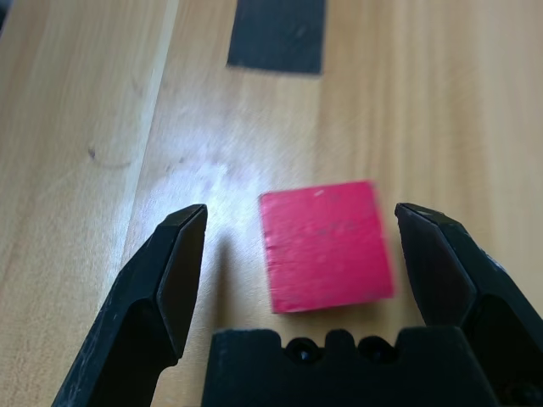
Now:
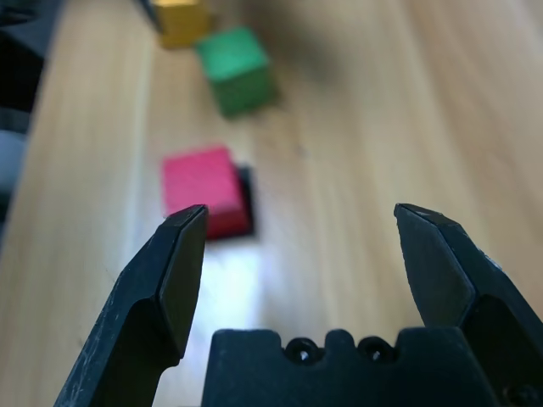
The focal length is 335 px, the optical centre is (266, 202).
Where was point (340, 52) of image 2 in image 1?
out of view
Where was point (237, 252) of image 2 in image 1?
[293, 79]
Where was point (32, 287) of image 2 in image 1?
[35, 72]
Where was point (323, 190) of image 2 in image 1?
[408, 32]
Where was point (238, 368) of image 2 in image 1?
on the gripper
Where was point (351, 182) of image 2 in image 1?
[444, 30]
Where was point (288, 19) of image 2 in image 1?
out of view
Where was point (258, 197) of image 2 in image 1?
[327, 24]
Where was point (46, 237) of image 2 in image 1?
[57, 21]
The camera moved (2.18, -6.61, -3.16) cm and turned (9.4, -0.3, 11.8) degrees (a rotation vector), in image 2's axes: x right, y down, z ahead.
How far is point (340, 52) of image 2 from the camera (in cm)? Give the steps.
Same point in image 1: out of view, so can't triangulate
Estimated depth: about 27.0 cm
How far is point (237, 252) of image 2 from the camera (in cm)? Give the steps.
Same point in image 1: (293, 79)
Lens distortion: small
With the camera's turn undone = (293, 79) rotated by (-9.4, 0.3, -11.8) degrees = (274, 135)
Shift in y = 135 - 252 = -117 px
Pixels from centre = 135 - 202 = -67 px
Depth = (focal length * move down - pixels from centre * move ahead) / shift = (335 * (-6.61) - (-67) * (-3.16)) / (-117) = (-2214.35 - 211.72) / (-117) = -2426.07 / (-117) = 20.7 cm
